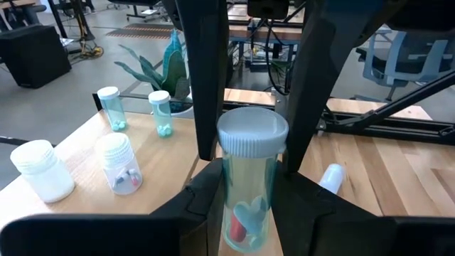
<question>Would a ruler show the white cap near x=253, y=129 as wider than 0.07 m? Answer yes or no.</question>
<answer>No</answer>
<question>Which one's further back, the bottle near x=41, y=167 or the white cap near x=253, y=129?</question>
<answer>The bottle</answer>
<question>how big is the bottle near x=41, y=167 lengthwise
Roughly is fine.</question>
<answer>~0.07 m</answer>
